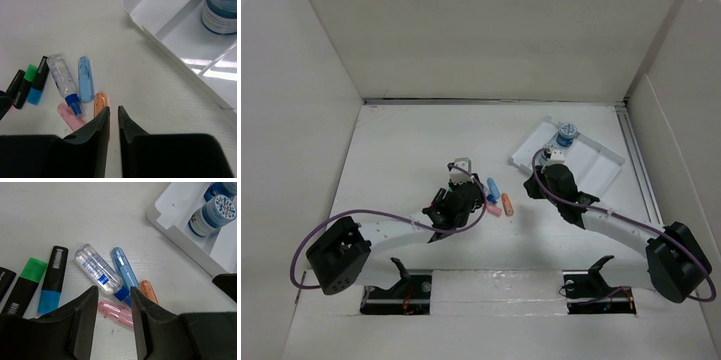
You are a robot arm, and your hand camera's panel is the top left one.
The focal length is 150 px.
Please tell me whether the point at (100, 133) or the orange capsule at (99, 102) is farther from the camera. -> The orange capsule at (99, 102) is further.
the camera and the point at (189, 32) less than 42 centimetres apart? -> yes
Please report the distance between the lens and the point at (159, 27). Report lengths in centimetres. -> The camera is 24 centimetres from the point at (159, 27).
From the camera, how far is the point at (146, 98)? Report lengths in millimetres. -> That's 234 millimetres.
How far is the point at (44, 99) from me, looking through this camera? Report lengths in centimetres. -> Roughly 31 centimetres.
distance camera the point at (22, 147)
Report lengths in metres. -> The point at (22, 147) sits about 0.03 metres away.
